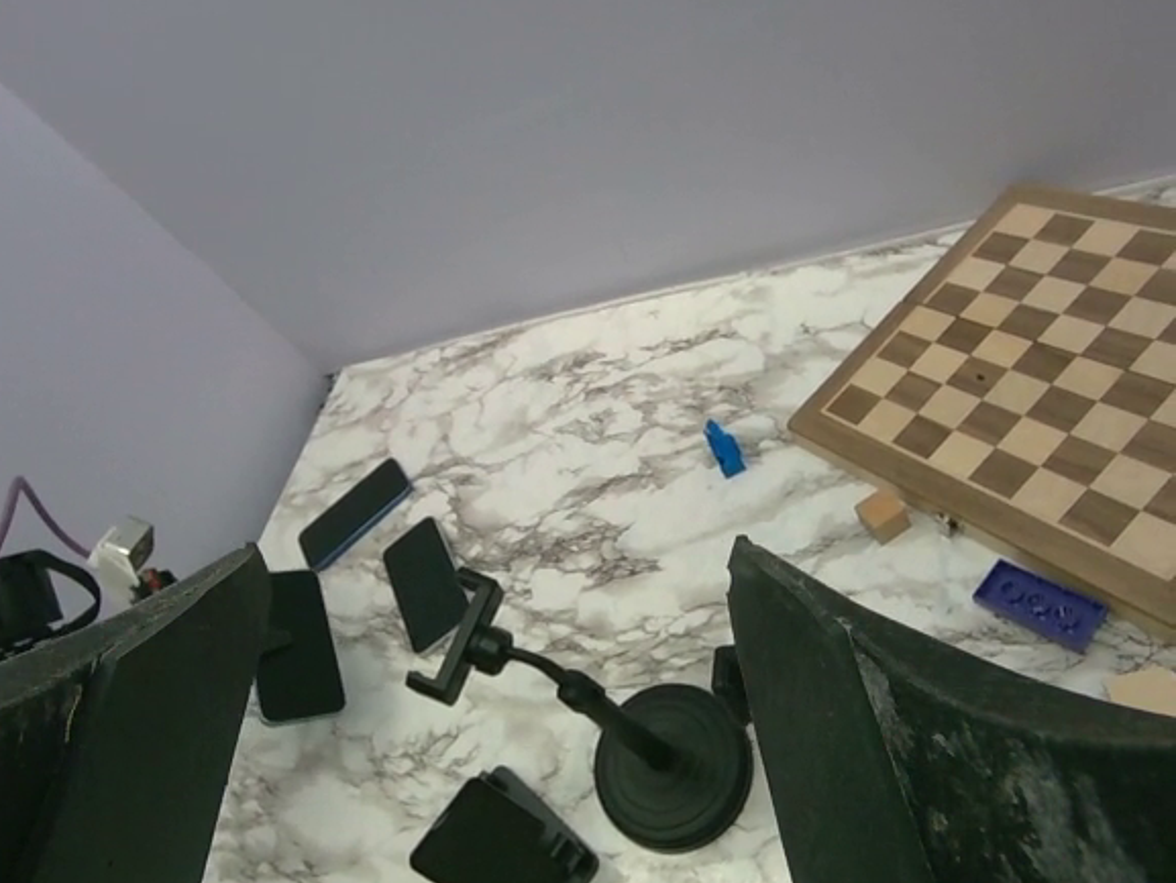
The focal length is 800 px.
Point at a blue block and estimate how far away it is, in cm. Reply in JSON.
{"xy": [1016, 594], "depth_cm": 49.2}
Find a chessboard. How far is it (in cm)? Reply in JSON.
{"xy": [1005, 400], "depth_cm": 55.1}
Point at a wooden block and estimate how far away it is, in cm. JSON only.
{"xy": [883, 512], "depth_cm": 55.2}
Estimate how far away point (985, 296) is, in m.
0.61
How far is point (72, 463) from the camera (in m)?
0.85
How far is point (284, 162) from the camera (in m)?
0.85
